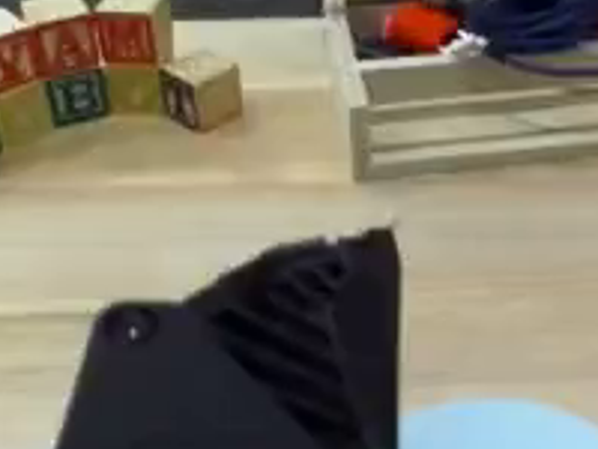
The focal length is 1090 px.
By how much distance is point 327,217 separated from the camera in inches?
19.84

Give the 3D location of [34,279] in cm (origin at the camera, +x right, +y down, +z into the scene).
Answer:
(-11.2, 2.3, 48.2)

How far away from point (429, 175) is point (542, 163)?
5.7cm

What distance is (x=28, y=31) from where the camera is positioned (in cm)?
54.7

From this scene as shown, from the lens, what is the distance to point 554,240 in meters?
0.477

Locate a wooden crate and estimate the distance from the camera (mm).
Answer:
[500,16], 551 mm

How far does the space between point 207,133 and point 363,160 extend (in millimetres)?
95

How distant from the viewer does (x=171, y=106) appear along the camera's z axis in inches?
22.81

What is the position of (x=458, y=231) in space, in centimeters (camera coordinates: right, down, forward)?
(7.3, 0.3, 48.6)

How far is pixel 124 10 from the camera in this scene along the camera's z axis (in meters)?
0.555

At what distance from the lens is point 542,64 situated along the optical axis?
521 mm

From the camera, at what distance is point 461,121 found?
1.757 feet

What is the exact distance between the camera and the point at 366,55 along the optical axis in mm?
561
